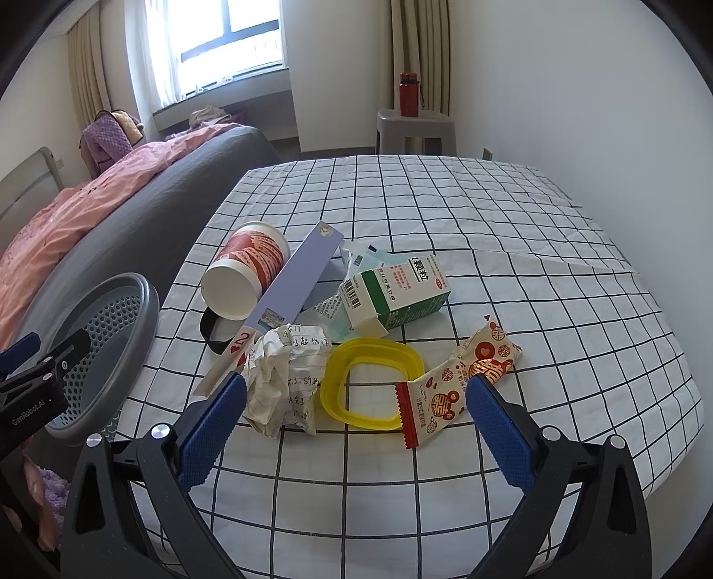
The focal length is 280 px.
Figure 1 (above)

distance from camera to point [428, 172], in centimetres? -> 48.3
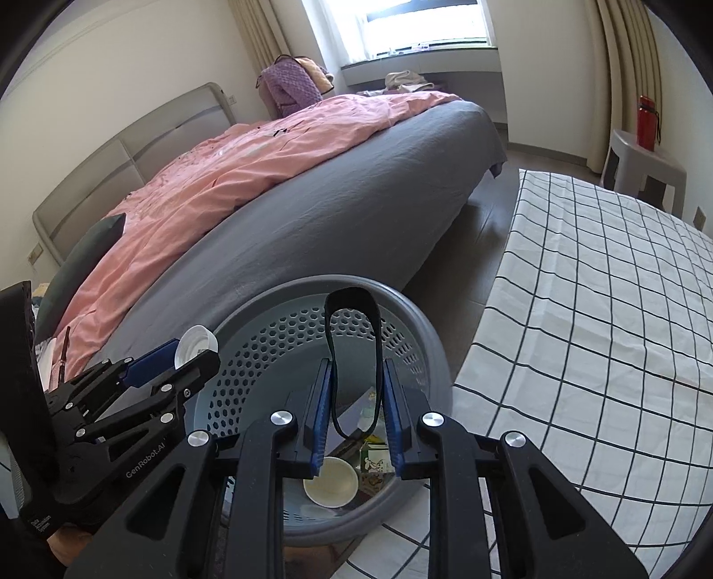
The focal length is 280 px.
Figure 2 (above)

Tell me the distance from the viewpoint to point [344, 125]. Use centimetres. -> 55.2
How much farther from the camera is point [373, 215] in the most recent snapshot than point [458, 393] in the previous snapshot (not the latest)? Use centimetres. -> 29.6
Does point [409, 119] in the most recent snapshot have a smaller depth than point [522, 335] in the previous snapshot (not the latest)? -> no
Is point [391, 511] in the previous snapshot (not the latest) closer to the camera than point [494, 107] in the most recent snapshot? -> yes
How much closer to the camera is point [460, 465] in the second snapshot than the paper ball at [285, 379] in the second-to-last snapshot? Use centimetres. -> 9.7
